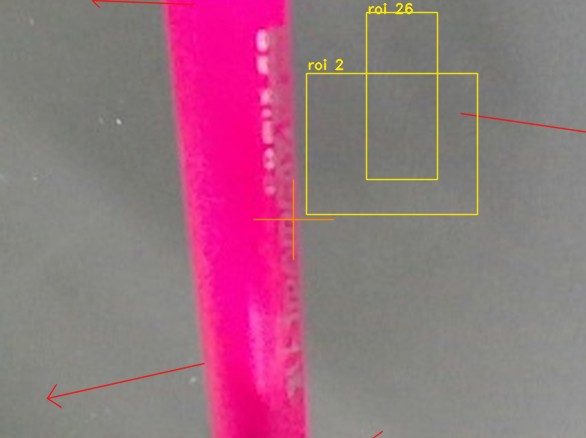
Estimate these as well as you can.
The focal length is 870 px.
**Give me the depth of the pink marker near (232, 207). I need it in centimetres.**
9.8 cm

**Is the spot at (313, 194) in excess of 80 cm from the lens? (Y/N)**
N

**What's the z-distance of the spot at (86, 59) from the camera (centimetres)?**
36.6 cm

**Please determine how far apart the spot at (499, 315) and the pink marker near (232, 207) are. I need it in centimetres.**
32.9 cm

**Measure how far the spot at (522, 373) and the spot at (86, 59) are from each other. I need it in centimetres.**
25.0 cm

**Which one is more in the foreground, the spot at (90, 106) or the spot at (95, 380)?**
the spot at (90, 106)

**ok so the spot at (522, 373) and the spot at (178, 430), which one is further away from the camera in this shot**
the spot at (178, 430)

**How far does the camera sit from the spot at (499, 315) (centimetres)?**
40.6 cm

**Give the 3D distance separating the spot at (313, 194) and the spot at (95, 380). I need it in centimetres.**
18.2 cm

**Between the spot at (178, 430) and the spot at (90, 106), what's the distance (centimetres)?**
20.5 cm

